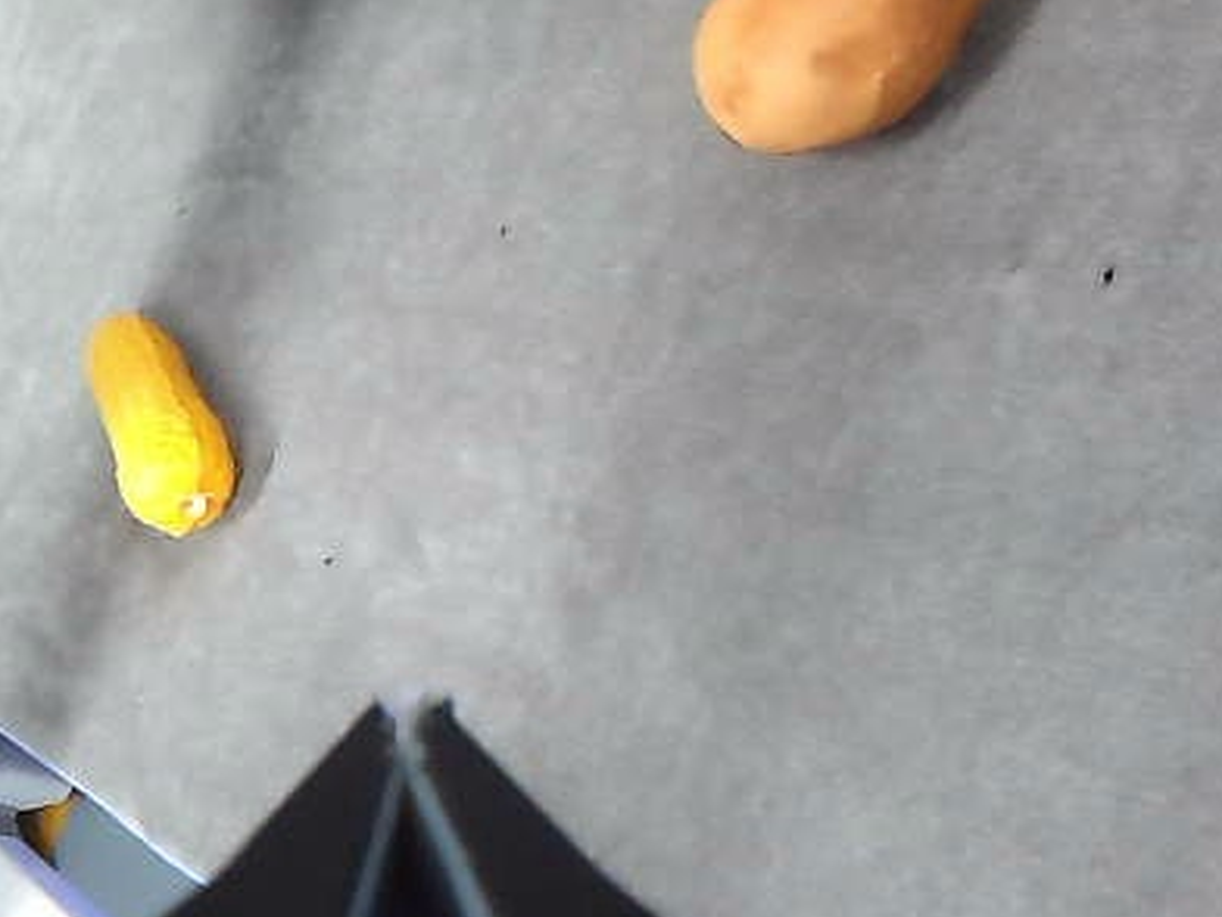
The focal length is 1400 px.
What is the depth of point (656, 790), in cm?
39.3
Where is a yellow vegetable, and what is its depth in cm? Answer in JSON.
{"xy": [166, 438], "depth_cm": 54.9}
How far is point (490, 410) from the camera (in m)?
0.484
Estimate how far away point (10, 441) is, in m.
0.706
